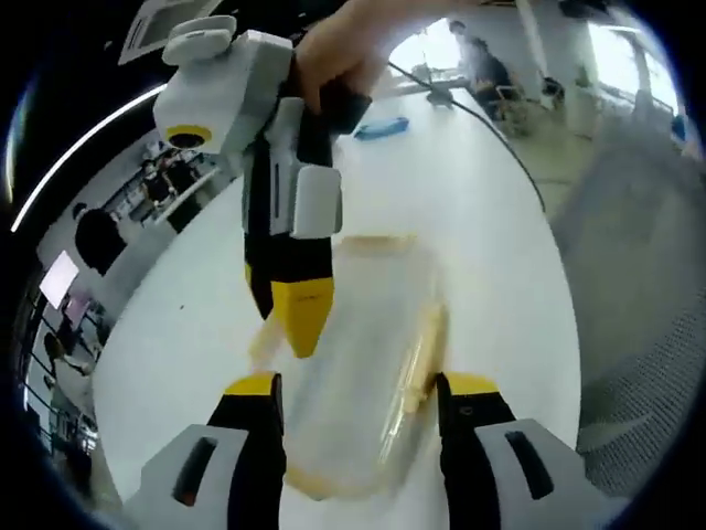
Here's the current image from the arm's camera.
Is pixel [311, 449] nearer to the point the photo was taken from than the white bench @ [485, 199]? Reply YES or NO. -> YES
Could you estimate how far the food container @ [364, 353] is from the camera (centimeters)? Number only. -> 20.1
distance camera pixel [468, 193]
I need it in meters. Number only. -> 0.312
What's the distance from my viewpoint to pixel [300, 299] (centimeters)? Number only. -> 11.1
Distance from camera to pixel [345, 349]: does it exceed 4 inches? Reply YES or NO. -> YES
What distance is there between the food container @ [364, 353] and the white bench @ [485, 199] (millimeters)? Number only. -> 263
